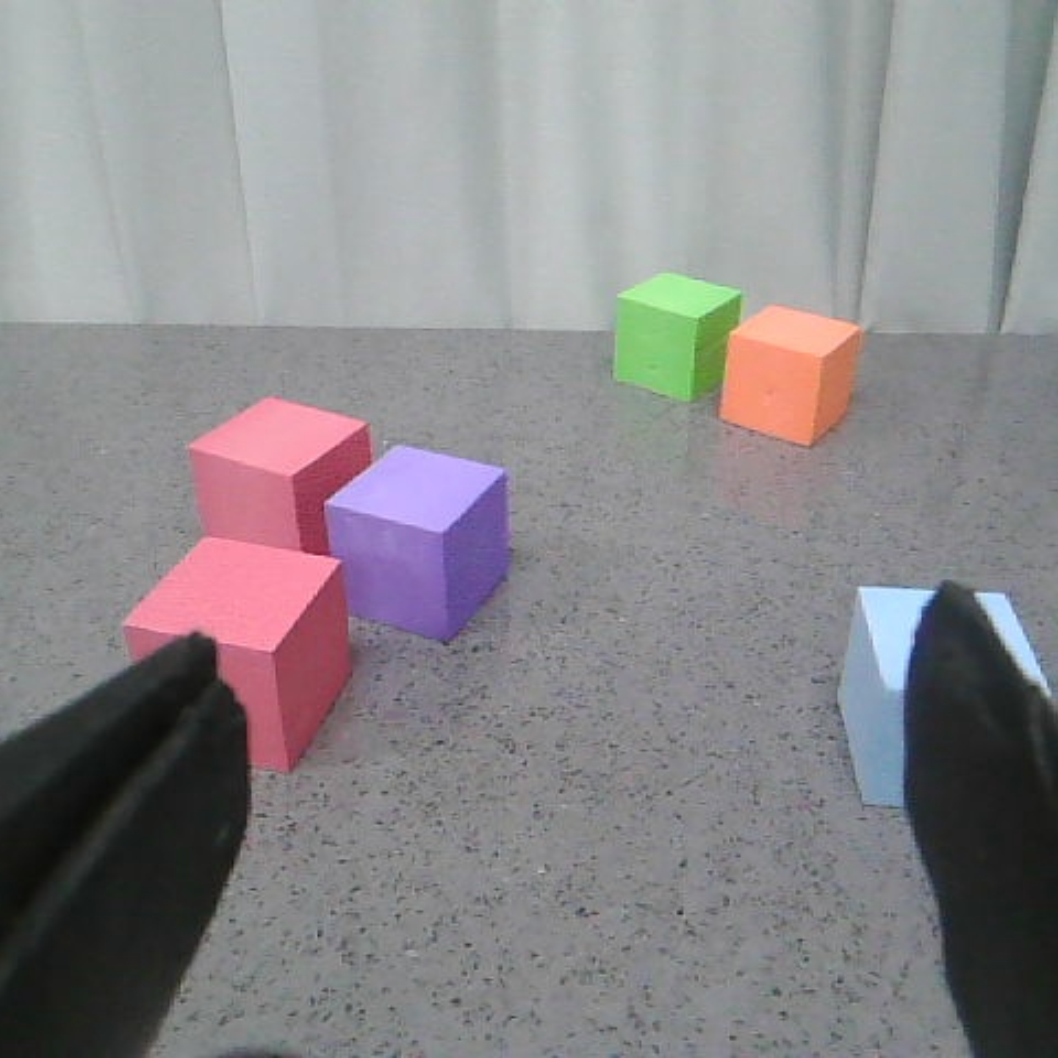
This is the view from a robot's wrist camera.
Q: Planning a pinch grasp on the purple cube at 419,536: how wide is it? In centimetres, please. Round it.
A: Approx. 9 cm.
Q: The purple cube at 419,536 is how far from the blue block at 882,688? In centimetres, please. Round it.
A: Approx. 20 cm.
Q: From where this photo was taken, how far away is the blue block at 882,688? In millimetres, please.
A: Approx. 384 mm.
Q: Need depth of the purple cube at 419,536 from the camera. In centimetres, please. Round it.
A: Approx. 46 cm.
